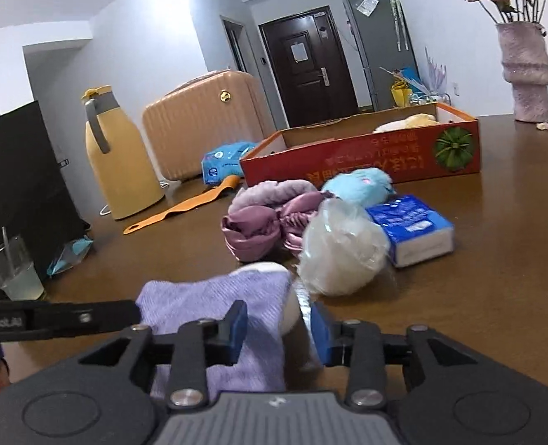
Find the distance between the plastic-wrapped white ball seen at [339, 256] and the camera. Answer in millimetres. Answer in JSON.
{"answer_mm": 194}
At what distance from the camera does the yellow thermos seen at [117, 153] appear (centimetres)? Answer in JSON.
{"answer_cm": 59.9}
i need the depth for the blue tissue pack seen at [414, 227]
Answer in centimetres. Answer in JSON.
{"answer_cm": 22.0}
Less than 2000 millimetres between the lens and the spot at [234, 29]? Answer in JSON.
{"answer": false}
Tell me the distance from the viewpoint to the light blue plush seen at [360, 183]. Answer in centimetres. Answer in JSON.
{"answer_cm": 30.3}
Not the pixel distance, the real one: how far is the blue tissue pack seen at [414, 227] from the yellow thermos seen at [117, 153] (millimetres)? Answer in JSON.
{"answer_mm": 610}
